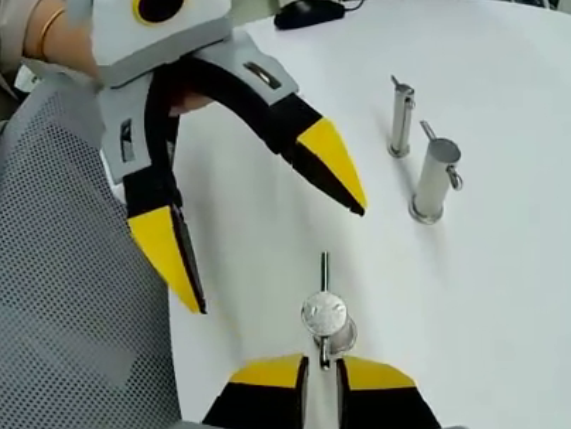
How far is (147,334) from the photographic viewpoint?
21.9cm

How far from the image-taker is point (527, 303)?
144 mm

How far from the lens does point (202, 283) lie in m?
0.208

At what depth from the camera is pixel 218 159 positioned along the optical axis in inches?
10.60

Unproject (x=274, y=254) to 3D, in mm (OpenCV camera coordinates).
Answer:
(-7, 27, 207)

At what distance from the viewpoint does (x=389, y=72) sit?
0.288 metres

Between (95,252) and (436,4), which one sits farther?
(436,4)

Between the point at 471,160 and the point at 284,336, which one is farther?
the point at 471,160

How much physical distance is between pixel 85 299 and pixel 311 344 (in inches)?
6.69

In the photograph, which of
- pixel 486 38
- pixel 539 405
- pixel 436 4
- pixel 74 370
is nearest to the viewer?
pixel 539 405

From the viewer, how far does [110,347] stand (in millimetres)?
187

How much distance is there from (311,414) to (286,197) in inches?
6.08

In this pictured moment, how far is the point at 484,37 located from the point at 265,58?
1.250 ft

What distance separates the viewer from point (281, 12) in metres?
0.380

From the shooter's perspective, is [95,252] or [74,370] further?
[95,252]

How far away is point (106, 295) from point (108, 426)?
10.5 centimetres

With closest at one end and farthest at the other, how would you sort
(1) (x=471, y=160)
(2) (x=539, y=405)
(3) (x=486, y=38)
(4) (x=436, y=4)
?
1. (2) (x=539, y=405)
2. (1) (x=471, y=160)
3. (3) (x=486, y=38)
4. (4) (x=436, y=4)

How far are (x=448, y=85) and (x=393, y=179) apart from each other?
5.89 inches

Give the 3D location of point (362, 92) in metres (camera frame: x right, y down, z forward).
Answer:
(0.076, -0.124, 0.278)

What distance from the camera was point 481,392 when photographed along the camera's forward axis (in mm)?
126

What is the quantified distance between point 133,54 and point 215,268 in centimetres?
15.2

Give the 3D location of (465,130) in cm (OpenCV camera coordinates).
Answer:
(16.0, -7.8, 22.7)

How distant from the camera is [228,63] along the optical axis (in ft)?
0.486
